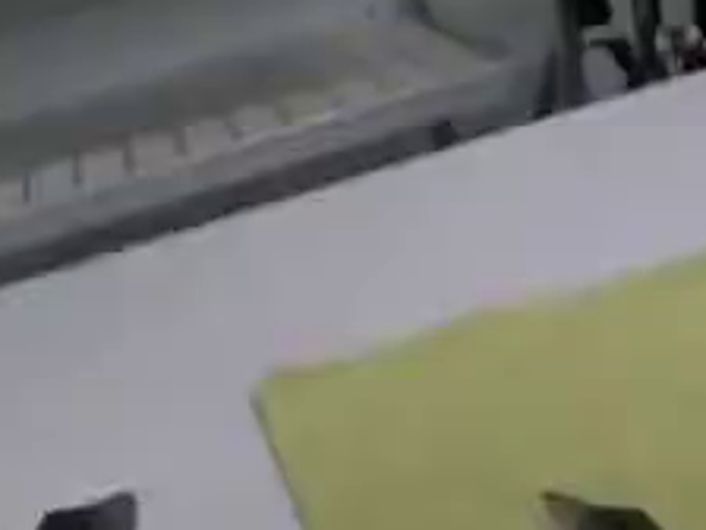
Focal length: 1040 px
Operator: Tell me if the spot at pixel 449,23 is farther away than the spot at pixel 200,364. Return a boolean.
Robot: True
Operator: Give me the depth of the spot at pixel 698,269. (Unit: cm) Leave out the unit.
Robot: 52
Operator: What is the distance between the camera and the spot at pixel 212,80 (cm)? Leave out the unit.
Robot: 133
